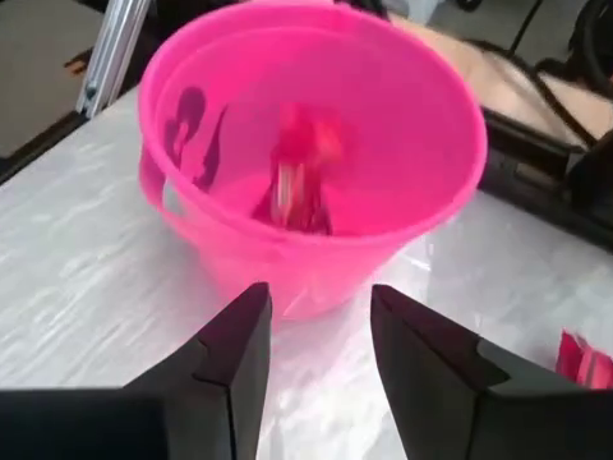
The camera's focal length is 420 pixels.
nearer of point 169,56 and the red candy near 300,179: Point 169,56
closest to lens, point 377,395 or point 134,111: Point 377,395
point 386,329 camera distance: 9.4 cm
